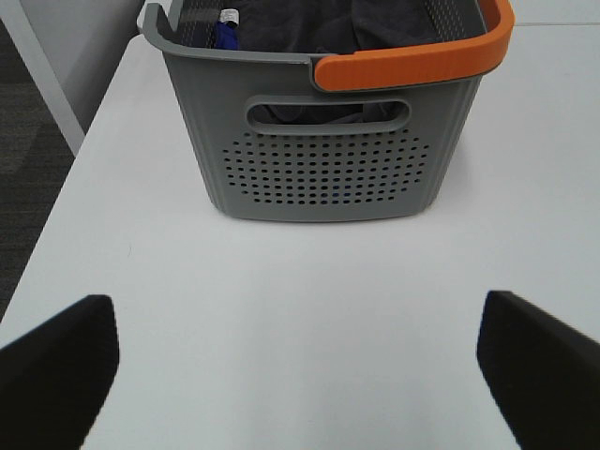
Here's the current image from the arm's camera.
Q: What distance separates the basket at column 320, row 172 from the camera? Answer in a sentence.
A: The basket sits about 38.9 centimeters away.
